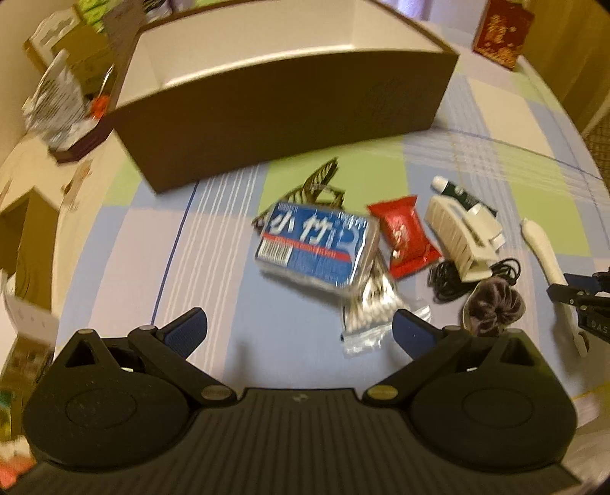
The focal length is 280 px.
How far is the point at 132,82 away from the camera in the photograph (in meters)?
0.24

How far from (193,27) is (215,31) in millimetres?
36

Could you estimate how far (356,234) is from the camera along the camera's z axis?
0.19 metres

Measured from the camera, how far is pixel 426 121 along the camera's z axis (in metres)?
0.31

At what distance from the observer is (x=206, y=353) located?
0.21m

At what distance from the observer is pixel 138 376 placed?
0.194ft

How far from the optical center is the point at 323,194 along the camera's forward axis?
277 millimetres

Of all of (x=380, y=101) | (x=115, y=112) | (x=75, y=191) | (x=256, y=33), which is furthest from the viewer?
(x=75, y=191)

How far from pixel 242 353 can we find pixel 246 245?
0.10m

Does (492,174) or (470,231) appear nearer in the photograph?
(470,231)

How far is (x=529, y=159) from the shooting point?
0.31m

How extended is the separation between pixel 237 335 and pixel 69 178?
88.5 centimetres

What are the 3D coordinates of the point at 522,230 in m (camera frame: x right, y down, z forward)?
(0.253, -0.015, 0.252)

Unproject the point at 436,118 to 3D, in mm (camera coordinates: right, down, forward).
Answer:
(188, -173, 334)

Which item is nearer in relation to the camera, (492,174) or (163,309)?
(163,309)

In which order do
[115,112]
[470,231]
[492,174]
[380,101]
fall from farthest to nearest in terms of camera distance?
[492,174], [380,101], [470,231], [115,112]

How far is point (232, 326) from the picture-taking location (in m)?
0.22

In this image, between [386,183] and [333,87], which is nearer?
[333,87]

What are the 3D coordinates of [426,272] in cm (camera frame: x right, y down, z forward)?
(11.3, 2.7, 23.7)

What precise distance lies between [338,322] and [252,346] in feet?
0.23

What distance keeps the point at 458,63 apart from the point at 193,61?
1.607 feet

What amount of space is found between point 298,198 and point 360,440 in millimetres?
223

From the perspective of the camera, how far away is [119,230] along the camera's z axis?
0.26 meters
